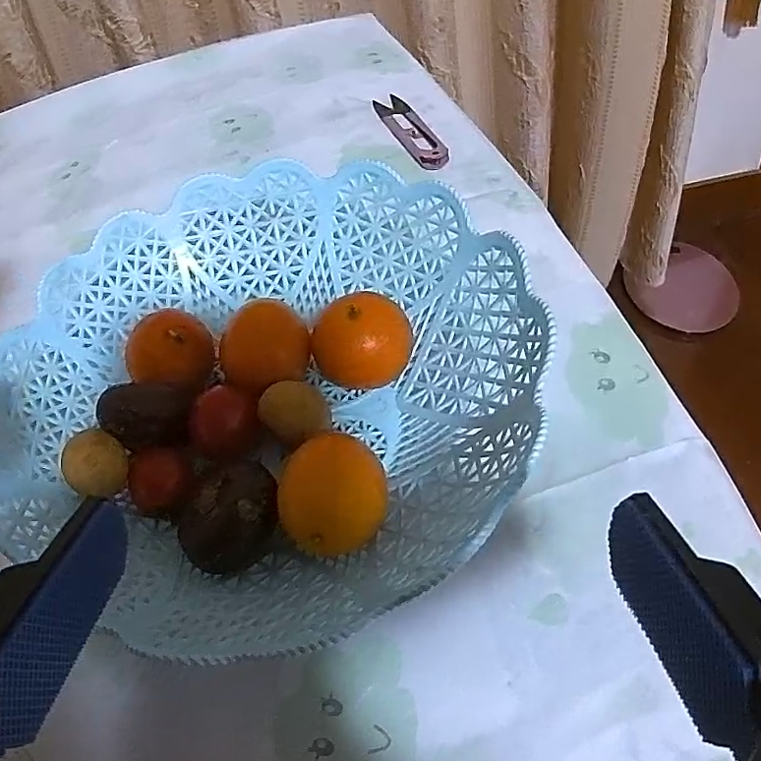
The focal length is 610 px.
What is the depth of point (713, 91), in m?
1.03
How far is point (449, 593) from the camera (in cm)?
18.8
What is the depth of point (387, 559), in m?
0.18
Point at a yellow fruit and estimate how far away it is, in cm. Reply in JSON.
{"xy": [332, 497], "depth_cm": 18.0}
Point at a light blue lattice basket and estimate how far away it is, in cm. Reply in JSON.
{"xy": [458, 432], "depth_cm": 21.0}
